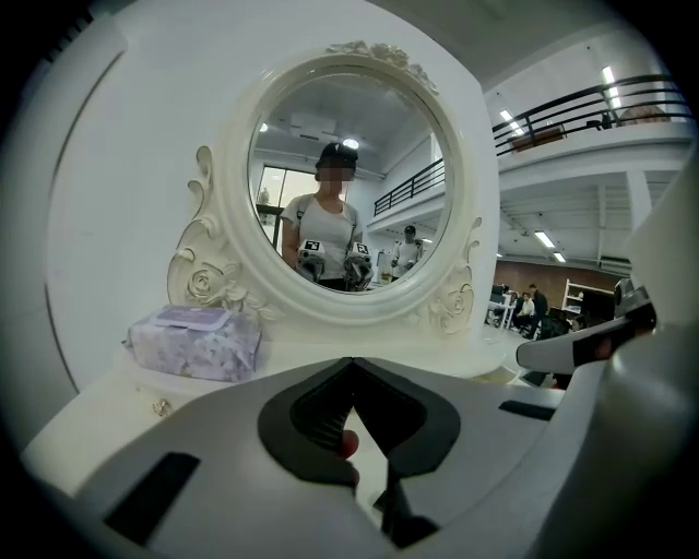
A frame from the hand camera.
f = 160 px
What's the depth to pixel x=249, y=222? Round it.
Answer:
About 22 cm
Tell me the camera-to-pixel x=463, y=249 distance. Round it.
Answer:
About 34 cm
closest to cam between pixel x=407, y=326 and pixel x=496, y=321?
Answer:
Pixel x=407, y=326
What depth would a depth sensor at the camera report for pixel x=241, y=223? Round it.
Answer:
About 21 cm
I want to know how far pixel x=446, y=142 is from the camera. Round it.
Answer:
About 32 cm
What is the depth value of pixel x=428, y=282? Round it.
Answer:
About 31 cm
